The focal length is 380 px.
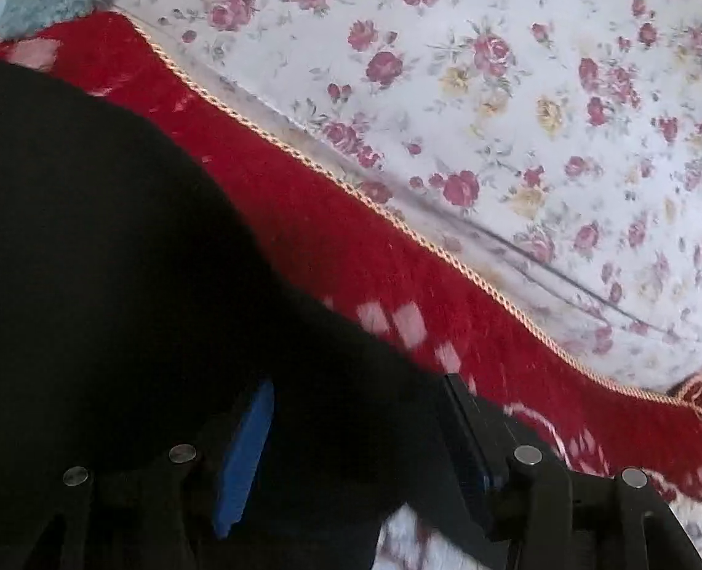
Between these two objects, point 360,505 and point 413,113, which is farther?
point 413,113

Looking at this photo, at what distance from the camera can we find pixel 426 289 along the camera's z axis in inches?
9.41

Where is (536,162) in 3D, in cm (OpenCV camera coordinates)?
(12.6, -8.5, 22.7)

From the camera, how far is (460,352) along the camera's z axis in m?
0.23

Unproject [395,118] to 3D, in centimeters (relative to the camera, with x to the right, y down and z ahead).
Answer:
(2.7, -10.2, 21.5)

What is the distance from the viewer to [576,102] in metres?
0.21

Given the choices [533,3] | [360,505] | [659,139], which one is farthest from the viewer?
[659,139]

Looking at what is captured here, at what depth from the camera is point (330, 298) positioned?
18.8cm

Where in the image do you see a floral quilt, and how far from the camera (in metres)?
(544, 74), 0.200 metres

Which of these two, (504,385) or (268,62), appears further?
(504,385)

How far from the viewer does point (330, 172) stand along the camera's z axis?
0.24 m

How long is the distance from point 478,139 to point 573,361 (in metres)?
0.26

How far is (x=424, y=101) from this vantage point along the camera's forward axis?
208 mm

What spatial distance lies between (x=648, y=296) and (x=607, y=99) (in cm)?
19.9

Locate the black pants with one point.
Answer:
(51, 272)

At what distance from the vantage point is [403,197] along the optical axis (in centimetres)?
24.8

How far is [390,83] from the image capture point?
202 millimetres

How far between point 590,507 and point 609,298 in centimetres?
28.5

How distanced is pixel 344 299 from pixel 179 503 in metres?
0.14
